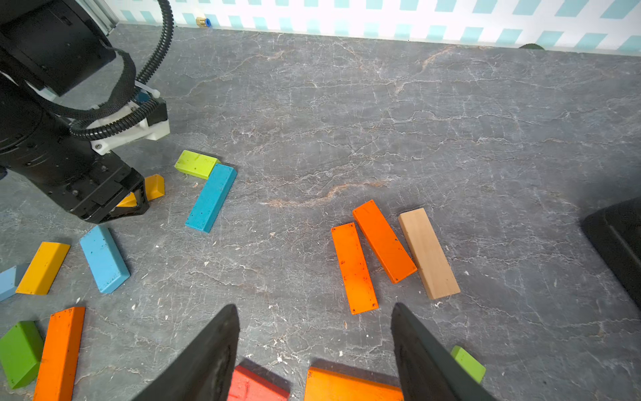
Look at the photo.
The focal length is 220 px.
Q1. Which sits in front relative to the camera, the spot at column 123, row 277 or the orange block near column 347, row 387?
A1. The orange block near column 347, row 387 is closer to the camera.

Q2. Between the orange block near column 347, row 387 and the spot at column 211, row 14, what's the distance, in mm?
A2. Just about 690 mm.

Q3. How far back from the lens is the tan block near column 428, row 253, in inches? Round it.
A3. The camera is 10 in from the tan block near column 428, row 253.

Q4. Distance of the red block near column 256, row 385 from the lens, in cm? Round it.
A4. I'd say 22 cm.

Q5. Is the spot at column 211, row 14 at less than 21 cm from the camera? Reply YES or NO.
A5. NO.

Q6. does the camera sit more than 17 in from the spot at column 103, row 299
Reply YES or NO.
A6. NO.

